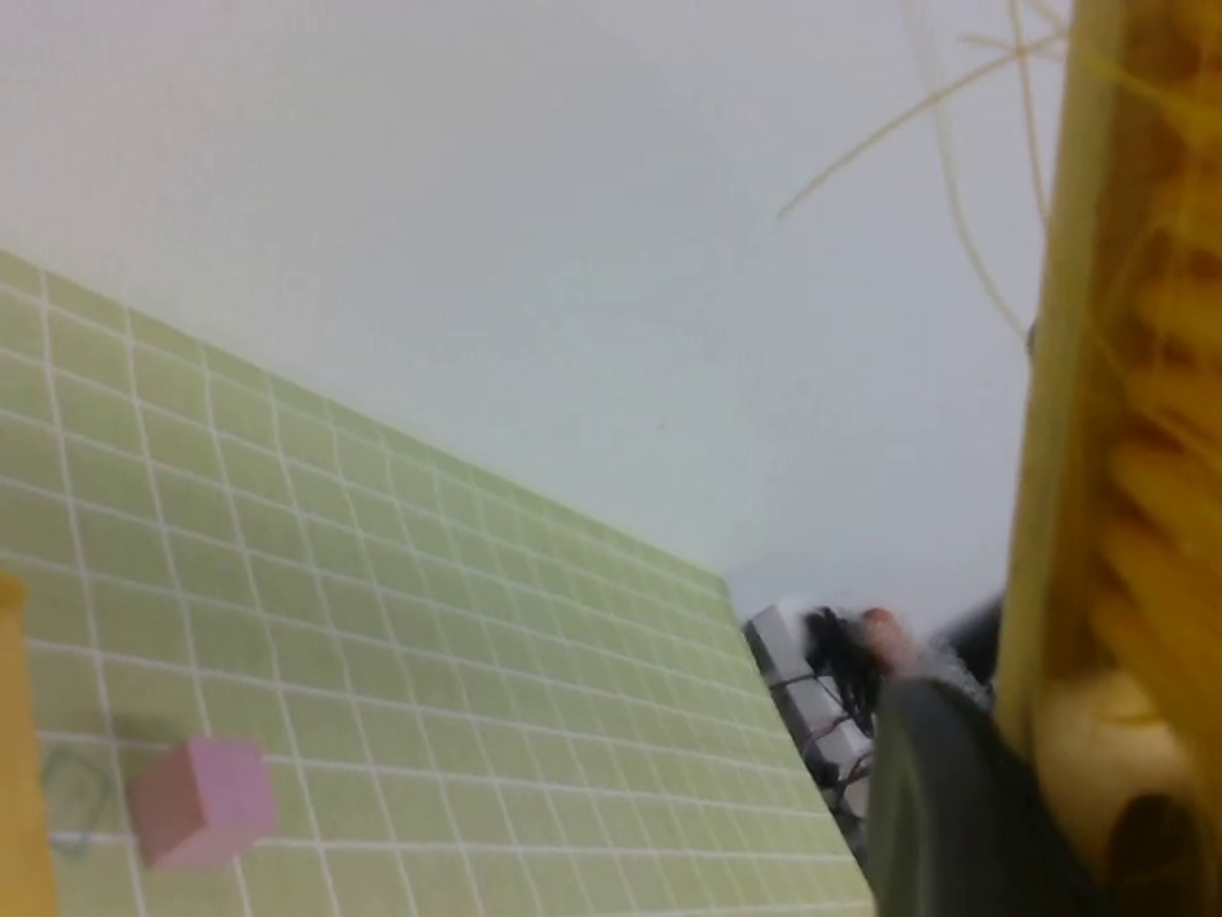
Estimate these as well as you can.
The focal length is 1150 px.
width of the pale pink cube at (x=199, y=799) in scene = 0.06 m
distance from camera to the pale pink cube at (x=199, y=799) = 0.45 m
